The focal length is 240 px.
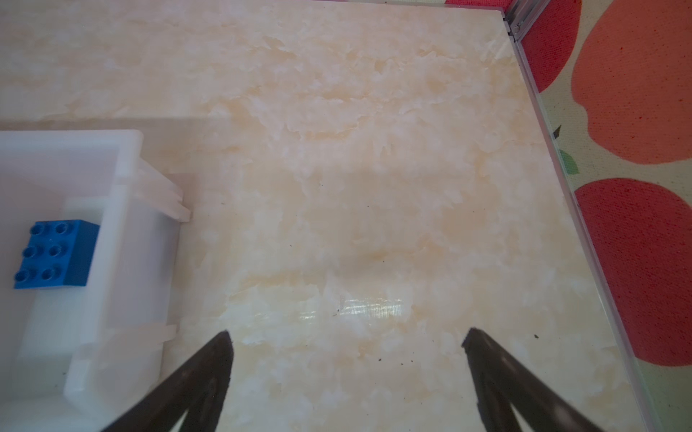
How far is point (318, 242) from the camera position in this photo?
228 millimetres

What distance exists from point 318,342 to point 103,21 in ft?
1.38

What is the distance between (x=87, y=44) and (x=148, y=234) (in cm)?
26.6

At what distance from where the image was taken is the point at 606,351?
0.716 feet

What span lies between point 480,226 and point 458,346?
4.27 inches

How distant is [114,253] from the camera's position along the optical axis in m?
0.14

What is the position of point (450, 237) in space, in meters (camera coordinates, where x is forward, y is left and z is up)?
(0.240, -0.101, -0.028)

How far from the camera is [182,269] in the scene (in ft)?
0.68

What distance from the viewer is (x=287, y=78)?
28.5 cm

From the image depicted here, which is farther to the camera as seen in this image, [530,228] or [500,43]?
[500,43]

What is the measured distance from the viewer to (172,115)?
25.6 centimetres

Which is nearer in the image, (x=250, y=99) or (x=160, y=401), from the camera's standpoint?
(x=160, y=401)

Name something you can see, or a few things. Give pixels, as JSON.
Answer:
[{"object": "blue lego", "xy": [56, 254]}]

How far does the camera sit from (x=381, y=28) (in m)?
0.33

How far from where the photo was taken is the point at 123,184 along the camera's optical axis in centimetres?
14.9

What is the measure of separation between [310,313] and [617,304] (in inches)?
13.31

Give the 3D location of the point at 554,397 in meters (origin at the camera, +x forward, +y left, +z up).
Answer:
(0.062, -0.053, -0.046)

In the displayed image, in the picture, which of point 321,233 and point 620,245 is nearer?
point 321,233
